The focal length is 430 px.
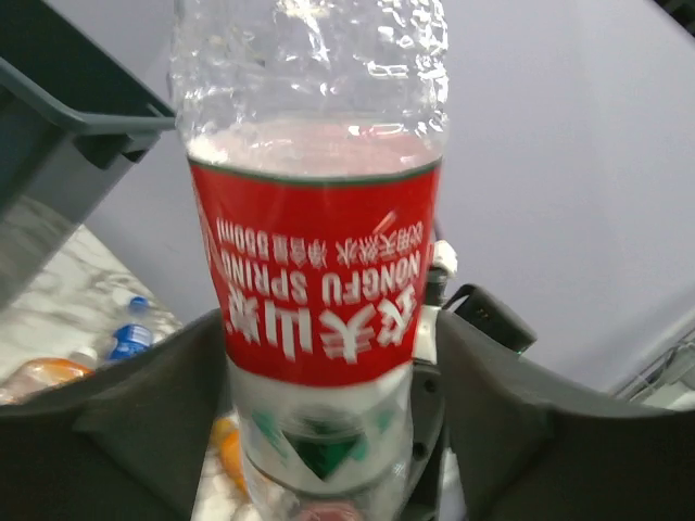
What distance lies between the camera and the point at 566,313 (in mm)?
734

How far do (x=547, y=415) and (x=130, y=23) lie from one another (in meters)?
0.88

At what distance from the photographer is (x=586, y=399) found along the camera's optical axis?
0.07 metres

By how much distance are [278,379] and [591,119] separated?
77.0 cm

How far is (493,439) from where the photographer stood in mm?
89

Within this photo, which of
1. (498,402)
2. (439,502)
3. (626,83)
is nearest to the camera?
(498,402)

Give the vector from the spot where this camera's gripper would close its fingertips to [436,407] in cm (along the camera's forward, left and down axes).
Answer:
(7.2, -5.1, 5.5)

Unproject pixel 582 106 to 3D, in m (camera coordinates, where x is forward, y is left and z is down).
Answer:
(0.695, -0.382, -0.263)

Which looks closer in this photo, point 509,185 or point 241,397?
point 241,397

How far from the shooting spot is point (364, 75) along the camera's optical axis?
0.09 metres

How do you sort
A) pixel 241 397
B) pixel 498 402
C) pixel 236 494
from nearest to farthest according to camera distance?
pixel 498 402 < pixel 241 397 < pixel 236 494

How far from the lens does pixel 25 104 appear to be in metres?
0.29

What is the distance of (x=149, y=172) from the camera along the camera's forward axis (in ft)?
2.74

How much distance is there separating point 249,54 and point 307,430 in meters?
0.09

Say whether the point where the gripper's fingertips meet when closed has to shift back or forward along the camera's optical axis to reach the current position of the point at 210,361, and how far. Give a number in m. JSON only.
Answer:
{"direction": "back", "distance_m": 0.022}

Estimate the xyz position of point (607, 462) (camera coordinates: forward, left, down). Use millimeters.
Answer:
(53, -32, 25)

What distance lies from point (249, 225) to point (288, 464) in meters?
0.07

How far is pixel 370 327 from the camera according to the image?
10.0 centimetres

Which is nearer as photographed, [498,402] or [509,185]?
[498,402]

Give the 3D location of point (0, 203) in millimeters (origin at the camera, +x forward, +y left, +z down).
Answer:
(327, 272, -48)

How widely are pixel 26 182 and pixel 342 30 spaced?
34.6cm

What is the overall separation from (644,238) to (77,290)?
3.071 feet

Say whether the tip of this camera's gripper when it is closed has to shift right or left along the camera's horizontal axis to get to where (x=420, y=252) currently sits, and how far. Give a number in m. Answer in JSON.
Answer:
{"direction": "right", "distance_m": 0.023}

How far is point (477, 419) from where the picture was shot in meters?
0.10

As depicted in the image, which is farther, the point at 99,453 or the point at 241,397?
the point at 241,397

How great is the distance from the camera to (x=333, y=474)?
0.12 m

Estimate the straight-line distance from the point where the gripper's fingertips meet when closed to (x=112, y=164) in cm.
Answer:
36.5
